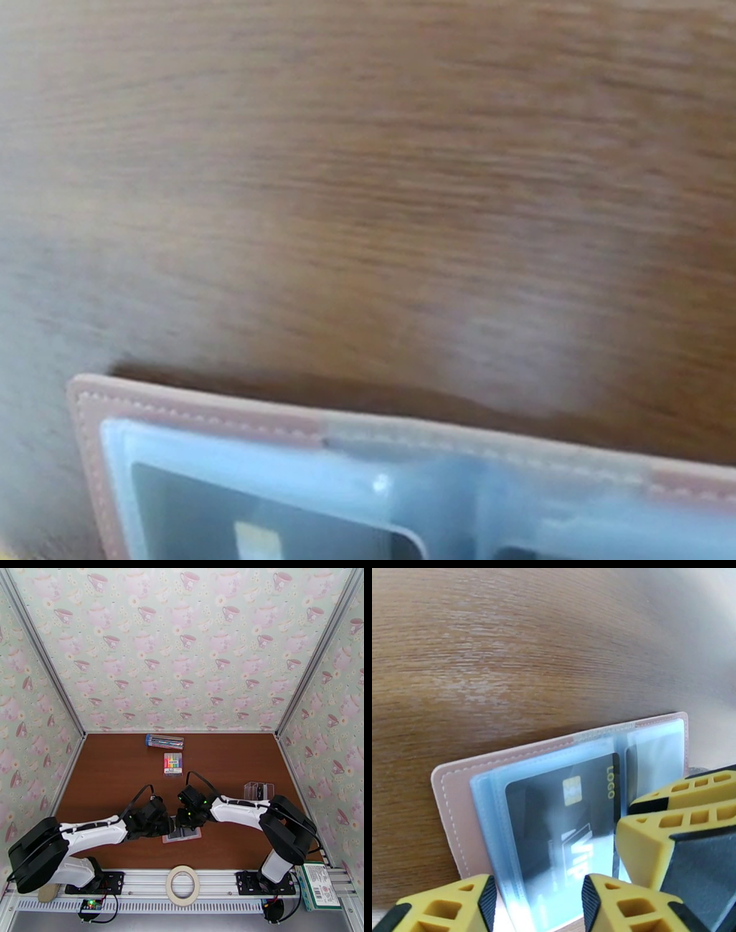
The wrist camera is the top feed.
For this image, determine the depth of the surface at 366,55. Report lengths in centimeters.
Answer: Somewhere near 8.5 cm.
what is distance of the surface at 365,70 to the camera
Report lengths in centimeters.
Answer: It's about 8.6 cm away.
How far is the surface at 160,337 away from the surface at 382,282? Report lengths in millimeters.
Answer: That's roughly 44 mm.
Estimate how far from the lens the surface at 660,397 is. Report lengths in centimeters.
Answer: Estimated at 7.3 cm.
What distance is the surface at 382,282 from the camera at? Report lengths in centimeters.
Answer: Depth: 8.9 cm.
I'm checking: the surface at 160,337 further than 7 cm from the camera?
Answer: Yep
